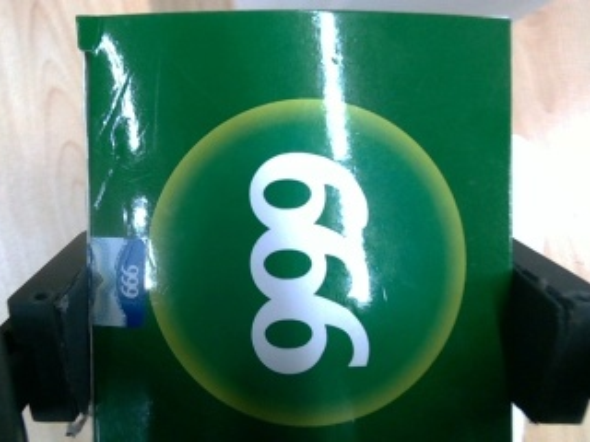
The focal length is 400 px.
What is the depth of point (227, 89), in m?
0.068
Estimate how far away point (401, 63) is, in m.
0.068
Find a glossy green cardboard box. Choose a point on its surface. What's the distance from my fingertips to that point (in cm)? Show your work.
Where the fingertips would meet: at (287, 244), depth: about 11.2 cm
Glossy green cardboard box: at (301, 253), depth: about 6.9 cm
Ahead = object depth - fingertip depth = 6.9 - 11.2 = -4.3 cm
Right of the fingertips: about -0.1 cm
Down from the fingertips: about -0.1 cm
Total distance = sqrt(ahead^2 + right^2 + down^2) = sqrt((-4.3)^2 + (-0.1)^2 + (-0.1)^2) = 4.3 cm
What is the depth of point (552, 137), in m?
0.242
